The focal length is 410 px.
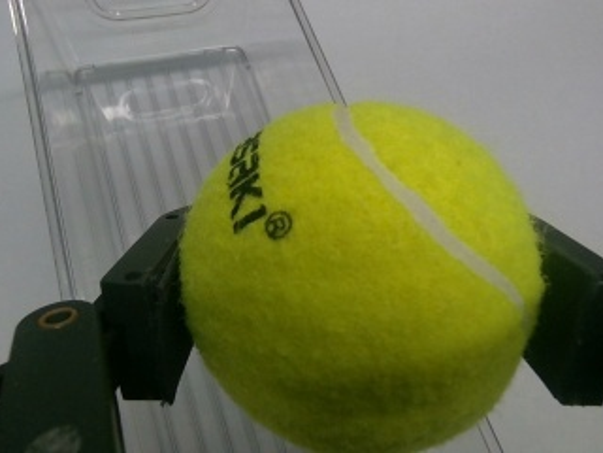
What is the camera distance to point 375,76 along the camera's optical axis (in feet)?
0.832

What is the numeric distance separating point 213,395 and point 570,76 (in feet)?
1.009

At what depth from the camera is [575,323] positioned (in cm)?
7.1

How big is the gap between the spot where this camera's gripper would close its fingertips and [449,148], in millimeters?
60

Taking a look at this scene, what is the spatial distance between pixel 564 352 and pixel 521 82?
0.254 metres

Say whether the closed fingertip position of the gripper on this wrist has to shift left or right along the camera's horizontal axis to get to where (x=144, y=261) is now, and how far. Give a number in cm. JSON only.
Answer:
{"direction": "left", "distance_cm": 3.8}

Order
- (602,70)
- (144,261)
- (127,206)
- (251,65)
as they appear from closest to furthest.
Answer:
(144,261)
(127,206)
(251,65)
(602,70)

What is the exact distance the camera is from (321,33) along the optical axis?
10.18 inches

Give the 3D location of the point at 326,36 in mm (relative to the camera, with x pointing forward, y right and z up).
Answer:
(258, 16, 120)

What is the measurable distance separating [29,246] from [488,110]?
0.881ft

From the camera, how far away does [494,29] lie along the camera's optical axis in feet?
0.942

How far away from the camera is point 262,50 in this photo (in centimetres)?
24.6

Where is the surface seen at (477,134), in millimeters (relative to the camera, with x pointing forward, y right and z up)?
(251, 109, 56)

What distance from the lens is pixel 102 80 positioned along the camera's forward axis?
0.721ft

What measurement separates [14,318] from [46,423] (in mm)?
159

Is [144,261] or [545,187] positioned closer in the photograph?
[144,261]

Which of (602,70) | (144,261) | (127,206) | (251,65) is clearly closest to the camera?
(144,261)

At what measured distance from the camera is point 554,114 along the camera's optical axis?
0.269 metres

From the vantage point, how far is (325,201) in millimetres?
48

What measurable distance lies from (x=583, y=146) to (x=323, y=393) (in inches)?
11.42

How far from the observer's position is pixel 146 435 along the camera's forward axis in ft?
0.553

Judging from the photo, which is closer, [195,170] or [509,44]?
[195,170]

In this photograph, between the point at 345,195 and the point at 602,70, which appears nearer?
the point at 345,195

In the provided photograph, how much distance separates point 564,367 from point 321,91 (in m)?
0.203

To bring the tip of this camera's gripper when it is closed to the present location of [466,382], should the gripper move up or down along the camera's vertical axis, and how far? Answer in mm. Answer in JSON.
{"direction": "down", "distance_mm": 17}

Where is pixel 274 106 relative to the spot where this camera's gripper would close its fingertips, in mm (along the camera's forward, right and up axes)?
(122, -25, 70)

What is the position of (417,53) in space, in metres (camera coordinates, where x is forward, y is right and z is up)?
(0.266, 0.076, 0.113)
